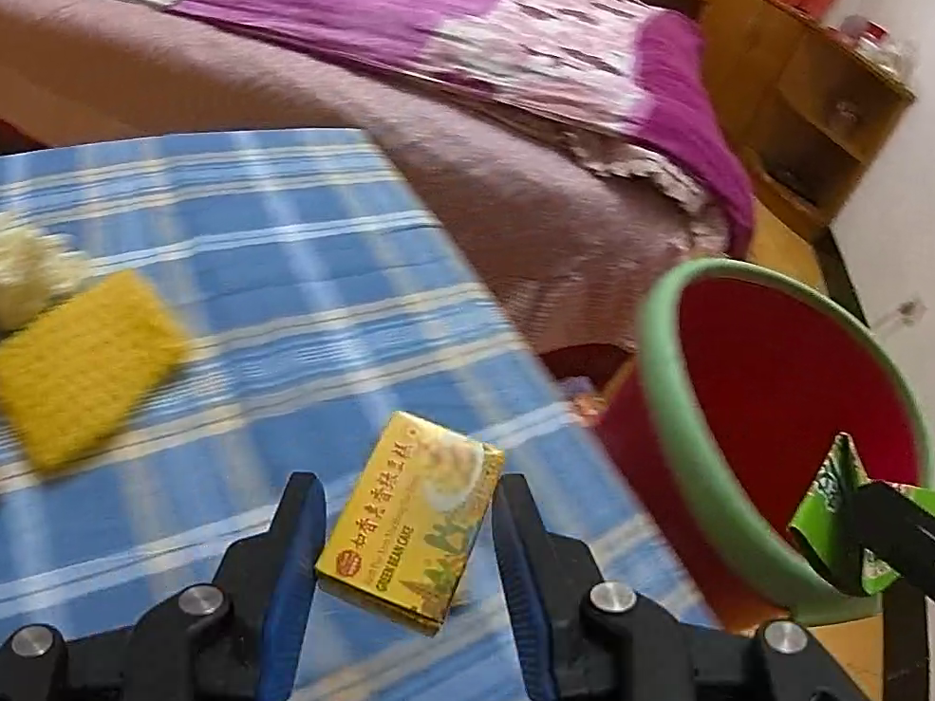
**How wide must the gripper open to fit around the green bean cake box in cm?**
I'd estimate 2.6 centimetres.

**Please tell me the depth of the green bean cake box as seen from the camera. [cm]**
Maybe 11.1 centimetres.

